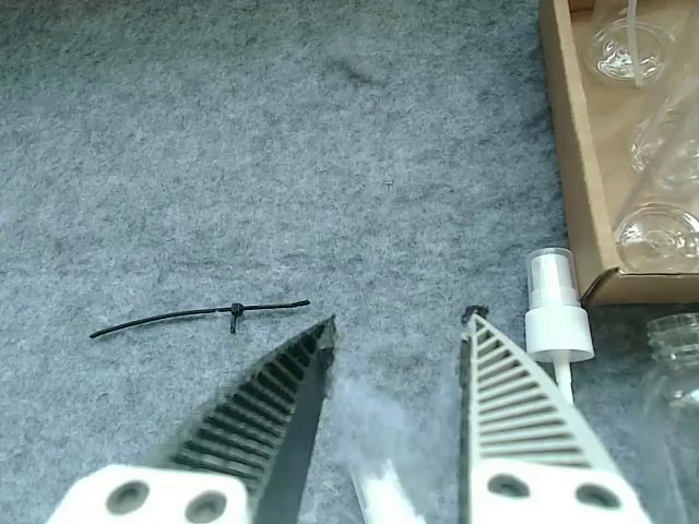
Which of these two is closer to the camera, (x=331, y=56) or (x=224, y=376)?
(x=224, y=376)

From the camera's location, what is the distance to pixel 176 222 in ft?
0.837

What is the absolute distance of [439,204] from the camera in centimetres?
22.6

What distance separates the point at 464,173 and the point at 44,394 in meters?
0.226

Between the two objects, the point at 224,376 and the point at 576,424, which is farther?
the point at 224,376

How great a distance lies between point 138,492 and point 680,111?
246mm

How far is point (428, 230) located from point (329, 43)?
127 millimetres

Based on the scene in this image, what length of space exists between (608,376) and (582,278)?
0.038 meters

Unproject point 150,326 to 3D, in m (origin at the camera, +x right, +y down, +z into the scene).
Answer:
(-0.095, 0.032, 0.237)

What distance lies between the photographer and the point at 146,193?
0.265 meters

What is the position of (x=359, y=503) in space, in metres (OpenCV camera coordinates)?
(0.004, 0.093, 0.190)

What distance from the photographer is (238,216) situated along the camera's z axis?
0.248 metres

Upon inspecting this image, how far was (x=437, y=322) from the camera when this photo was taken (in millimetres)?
208

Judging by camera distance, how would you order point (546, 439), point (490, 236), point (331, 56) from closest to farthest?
point (546, 439) < point (490, 236) < point (331, 56)

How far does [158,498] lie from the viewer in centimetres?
7.2

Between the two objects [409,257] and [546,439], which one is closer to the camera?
[546,439]

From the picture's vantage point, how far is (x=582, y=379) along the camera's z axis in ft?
0.619

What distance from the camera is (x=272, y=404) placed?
0.102m

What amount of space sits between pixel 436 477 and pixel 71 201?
9.30 inches

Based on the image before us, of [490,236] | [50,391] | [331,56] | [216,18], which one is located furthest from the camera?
[216,18]

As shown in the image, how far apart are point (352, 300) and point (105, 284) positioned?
0.129 m

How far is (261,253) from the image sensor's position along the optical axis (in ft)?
0.779

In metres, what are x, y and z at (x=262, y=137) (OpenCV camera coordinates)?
(-0.046, -0.066, 0.262)
